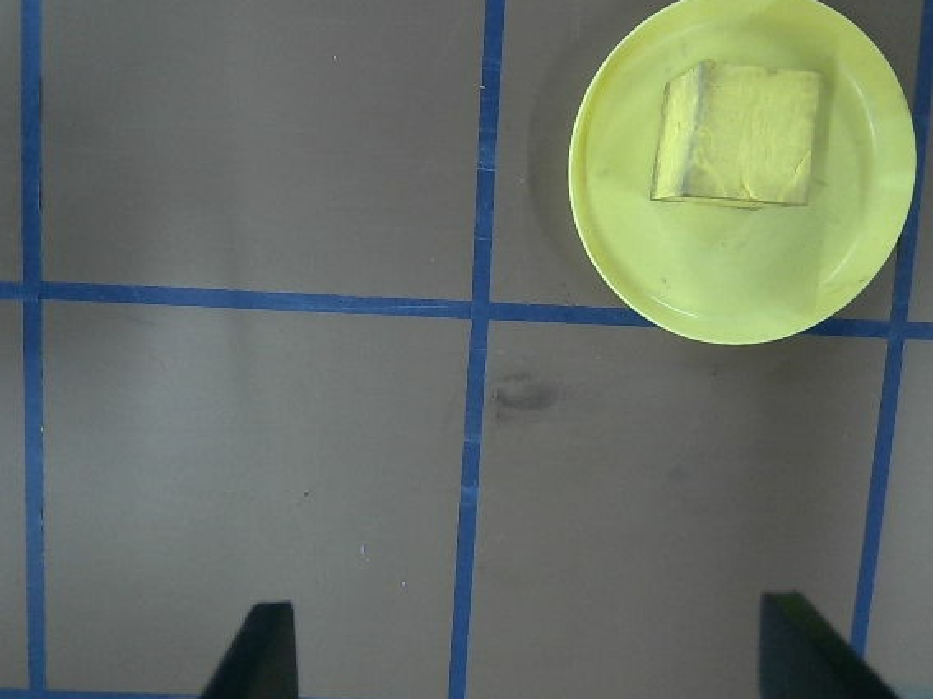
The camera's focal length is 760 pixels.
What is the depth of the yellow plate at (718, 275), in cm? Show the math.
Actual size ≈ 18.4 cm
Opposite edges: (570, 165), (914, 165)
Size in the image = 914 − 570 = 344 px
Depth = focal length × actual size ÷ size in the image = 760 × 18.4 ÷ 344 = 40.7 cm
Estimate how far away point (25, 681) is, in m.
0.44
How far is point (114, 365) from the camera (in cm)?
41.8
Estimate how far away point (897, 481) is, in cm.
44.3
